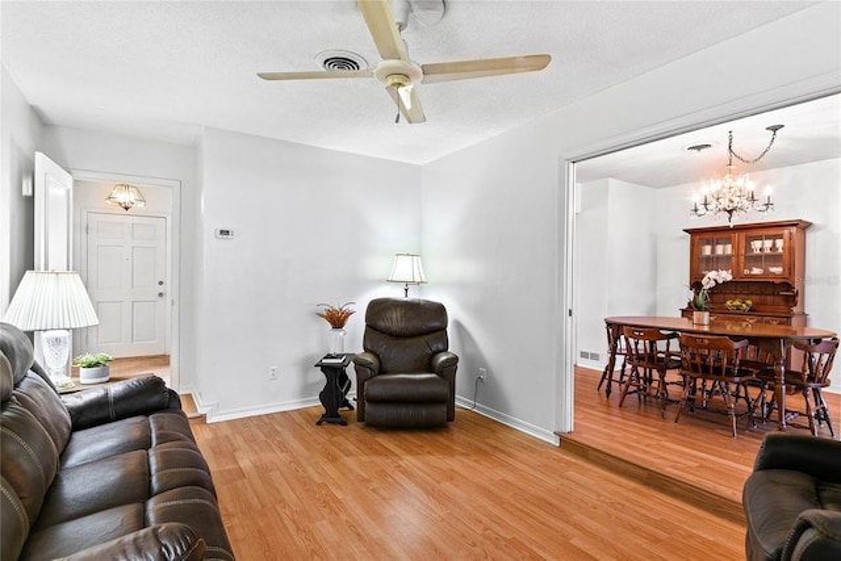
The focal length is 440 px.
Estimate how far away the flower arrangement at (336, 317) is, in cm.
417.6
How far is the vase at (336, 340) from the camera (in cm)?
418.4
